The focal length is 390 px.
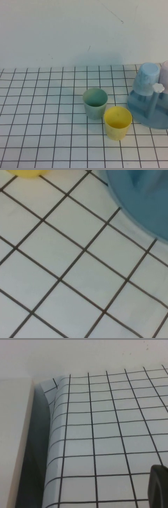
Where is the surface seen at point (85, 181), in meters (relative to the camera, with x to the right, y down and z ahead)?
(0.002, -0.073, 0.403)

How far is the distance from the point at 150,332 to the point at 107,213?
12.7 cm

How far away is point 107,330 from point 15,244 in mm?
111

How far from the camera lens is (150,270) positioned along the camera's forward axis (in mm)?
368

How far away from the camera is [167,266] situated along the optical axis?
0.375 metres

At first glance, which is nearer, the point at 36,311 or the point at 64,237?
the point at 36,311

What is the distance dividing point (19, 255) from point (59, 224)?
5.1 centimetres

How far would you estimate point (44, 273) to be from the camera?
344mm

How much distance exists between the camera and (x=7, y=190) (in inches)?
14.87

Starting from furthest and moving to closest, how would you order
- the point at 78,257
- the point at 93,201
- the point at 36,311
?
1. the point at 93,201
2. the point at 78,257
3. the point at 36,311

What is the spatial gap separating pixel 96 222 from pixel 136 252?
0.050m

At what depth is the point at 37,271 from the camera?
0.343 meters

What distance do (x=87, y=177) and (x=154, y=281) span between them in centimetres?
12.9

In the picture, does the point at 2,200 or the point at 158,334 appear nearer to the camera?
the point at 158,334

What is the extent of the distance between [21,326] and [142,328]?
105 millimetres

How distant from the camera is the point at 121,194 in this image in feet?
1.318

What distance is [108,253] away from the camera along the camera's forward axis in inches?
14.46

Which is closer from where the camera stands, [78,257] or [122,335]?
[122,335]

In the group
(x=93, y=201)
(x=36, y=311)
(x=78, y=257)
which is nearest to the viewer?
(x=36, y=311)

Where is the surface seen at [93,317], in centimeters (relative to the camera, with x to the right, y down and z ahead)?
(0.8, 5.5, 33.3)

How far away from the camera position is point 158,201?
409 millimetres

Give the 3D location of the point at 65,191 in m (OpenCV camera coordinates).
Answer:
(-0.018, -0.062, 0.392)

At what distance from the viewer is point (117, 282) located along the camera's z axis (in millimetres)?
354
